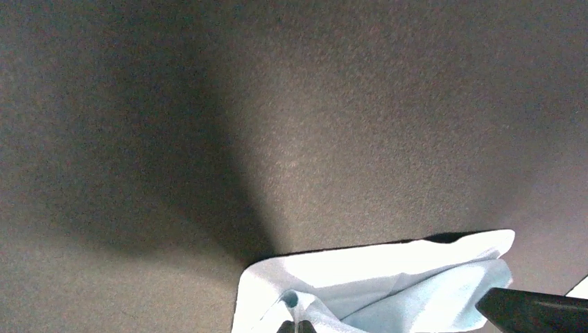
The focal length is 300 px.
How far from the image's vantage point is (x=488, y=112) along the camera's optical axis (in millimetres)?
89

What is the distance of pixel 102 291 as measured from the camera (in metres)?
0.085

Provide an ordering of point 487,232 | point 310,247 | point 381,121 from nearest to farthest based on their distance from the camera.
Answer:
point 381,121 < point 310,247 < point 487,232

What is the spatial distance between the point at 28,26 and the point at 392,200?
0.318 ft

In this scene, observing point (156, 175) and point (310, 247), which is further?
point (310, 247)

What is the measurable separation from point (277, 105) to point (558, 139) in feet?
0.350

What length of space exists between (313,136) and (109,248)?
0.197 ft

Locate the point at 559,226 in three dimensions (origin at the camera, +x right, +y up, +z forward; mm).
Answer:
(132, -31, 147)

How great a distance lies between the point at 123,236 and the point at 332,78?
0.066 meters

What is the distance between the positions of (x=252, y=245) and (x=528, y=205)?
0.119 metres

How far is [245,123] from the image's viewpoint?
69 millimetres

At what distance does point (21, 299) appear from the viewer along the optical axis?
0.079 m

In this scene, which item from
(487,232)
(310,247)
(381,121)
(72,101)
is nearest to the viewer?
(72,101)

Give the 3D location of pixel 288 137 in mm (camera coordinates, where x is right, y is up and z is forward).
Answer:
(-1, 7, 74)

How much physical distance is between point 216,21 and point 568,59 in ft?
0.328

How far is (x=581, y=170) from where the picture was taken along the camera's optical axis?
12.3 cm

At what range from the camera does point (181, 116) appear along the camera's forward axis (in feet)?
0.212

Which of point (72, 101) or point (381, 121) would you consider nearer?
point (72, 101)

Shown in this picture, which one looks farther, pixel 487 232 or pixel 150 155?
pixel 487 232

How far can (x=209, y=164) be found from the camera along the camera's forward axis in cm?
7.3

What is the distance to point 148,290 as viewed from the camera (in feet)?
0.295

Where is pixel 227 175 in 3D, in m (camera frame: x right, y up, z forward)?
(-0.017, -0.002, 0.076)

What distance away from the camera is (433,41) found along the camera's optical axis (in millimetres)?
71
